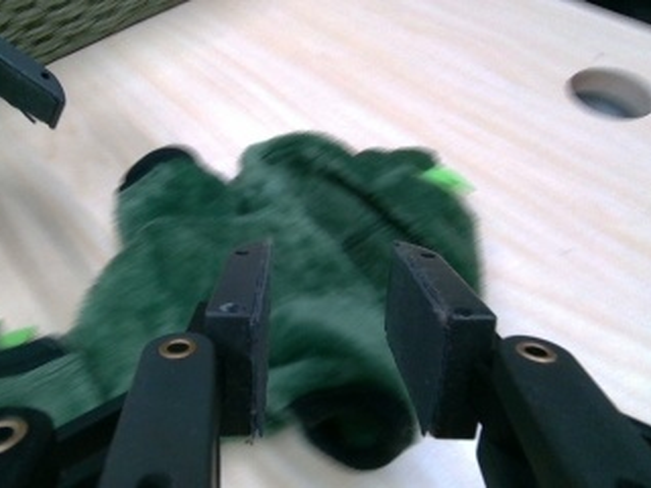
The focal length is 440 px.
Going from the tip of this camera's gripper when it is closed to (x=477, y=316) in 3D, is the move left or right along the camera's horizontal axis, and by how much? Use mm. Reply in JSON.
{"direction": "right", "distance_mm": 25}

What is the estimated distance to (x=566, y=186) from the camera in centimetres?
24.7

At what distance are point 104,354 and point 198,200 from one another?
71mm

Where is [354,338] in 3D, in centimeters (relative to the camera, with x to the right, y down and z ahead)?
(0.9, 2.8, 13.4)

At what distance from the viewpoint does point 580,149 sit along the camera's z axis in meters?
0.263

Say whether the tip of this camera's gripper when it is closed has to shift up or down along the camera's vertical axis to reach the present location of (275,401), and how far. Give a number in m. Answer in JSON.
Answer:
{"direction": "down", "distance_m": 0.041}

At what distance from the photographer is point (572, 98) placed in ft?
0.943

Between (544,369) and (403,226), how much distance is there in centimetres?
11.4

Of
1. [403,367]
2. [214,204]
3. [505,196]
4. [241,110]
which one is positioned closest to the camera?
[403,367]

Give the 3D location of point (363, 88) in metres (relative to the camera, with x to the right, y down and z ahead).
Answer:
(0.024, -0.101, 0.290)

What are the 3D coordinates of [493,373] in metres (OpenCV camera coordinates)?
(0.026, 0.020, 0.071)

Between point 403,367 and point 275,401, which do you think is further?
point 275,401

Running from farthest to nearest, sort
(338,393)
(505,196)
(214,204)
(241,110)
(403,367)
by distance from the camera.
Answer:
(241,110) > (505,196) > (214,204) > (338,393) > (403,367)

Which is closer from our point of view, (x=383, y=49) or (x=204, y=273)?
(x=204, y=273)

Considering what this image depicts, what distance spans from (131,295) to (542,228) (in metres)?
0.196

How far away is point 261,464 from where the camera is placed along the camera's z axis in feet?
0.545

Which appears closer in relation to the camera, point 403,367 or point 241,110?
point 403,367

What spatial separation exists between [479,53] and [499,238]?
15.5 cm

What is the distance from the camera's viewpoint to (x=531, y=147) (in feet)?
0.861

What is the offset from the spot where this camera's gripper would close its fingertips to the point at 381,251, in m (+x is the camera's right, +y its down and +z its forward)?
(0.024, -0.004, 0.071)

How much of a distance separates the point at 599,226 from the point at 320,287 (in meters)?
0.154

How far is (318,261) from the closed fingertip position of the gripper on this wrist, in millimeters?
64

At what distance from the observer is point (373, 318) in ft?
0.464

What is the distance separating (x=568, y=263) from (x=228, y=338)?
199mm

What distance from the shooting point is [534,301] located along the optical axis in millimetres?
208

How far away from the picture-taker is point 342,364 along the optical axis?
0.131 metres

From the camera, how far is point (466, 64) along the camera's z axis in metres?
0.306
